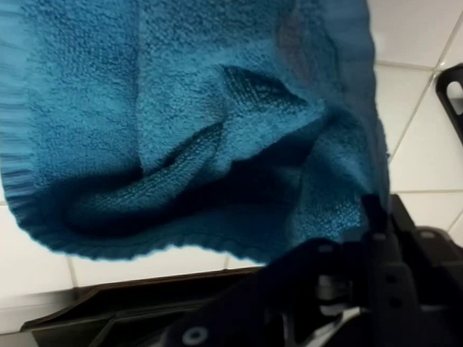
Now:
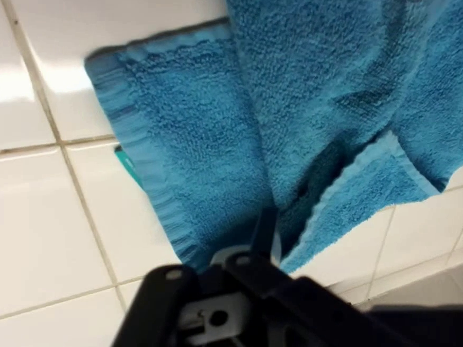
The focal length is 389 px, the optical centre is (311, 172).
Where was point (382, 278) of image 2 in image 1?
hidden
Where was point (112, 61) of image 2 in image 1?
out of view
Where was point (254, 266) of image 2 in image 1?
on the gripper
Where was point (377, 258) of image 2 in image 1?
hidden
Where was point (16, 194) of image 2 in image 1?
out of view
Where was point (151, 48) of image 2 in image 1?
out of view
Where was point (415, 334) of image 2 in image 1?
on the gripper
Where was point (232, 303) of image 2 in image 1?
on the gripper
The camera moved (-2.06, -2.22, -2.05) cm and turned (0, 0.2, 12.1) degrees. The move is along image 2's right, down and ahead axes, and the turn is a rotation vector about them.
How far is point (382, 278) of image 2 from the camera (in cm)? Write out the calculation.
Same point in image 1: hidden, so can't triangulate
Depth ≈ 41.3 cm
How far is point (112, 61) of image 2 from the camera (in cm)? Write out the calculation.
Same point in image 1: out of view, so can't triangulate
Depth ≈ 16.9 cm
